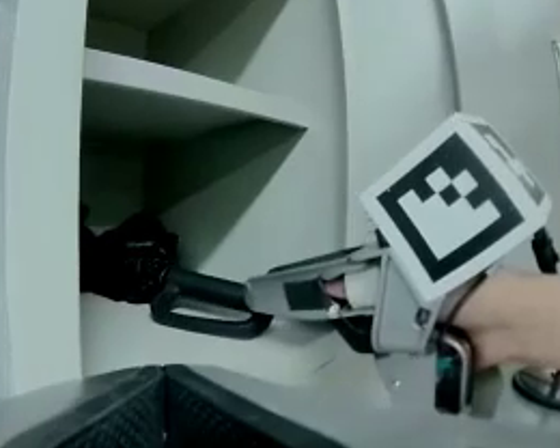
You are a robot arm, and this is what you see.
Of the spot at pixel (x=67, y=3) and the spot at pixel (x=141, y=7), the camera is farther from the spot at pixel (x=141, y=7).
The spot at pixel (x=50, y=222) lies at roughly 10 centimetres from the camera.
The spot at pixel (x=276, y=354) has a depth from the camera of 26 centimetres.
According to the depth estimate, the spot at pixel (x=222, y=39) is 41 centimetres from the camera.
